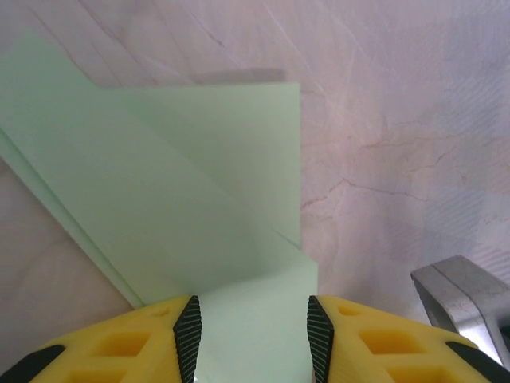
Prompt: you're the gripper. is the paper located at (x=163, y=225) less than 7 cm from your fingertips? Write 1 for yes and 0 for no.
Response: 1

